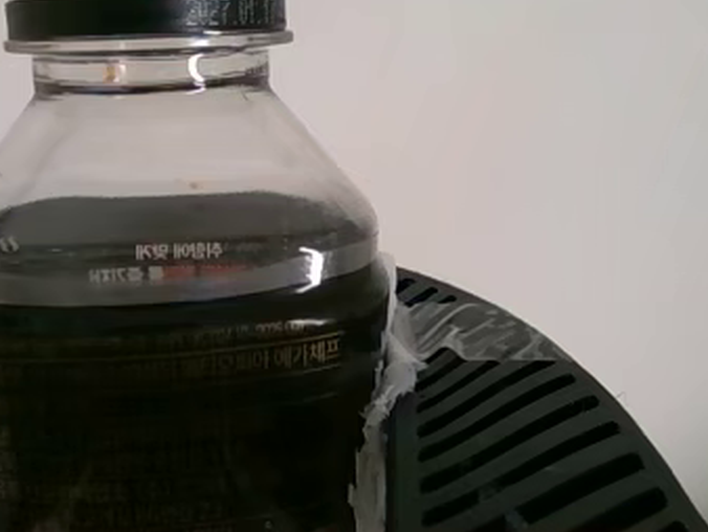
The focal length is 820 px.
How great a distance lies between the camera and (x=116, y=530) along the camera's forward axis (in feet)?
0.289

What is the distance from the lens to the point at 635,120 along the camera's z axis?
0.732 metres

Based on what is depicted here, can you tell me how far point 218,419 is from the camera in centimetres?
8.7

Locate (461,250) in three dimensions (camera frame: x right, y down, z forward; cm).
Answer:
(9.9, -1.5, 79.8)

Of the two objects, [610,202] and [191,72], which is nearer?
[191,72]

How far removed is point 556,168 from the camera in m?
0.744

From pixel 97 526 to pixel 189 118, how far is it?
0.048 meters

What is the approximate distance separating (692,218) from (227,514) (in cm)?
83.2

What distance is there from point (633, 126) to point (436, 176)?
0.571 feet

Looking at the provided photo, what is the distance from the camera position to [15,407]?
84 mm

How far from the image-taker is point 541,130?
70.5cm

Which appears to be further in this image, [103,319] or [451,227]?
[451,227]

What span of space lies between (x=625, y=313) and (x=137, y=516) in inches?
35.94

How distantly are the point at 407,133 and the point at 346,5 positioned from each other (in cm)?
13.2

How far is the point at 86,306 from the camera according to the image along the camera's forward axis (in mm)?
83

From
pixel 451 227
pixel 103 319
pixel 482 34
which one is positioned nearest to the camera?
pixel 103 319

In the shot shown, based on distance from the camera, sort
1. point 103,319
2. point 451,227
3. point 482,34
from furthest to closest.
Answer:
point 451,227
point 482,34
point 103,319

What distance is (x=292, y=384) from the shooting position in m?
0.090

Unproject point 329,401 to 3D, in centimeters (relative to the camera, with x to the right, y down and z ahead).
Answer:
(-0.3, 1.5, 9.4)

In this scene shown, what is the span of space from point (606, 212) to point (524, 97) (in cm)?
18.3

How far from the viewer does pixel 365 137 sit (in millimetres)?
664

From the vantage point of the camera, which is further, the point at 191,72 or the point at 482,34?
the point at 482,34

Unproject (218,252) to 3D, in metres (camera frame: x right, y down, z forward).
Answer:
(-0.015, -0.001, 0.088)
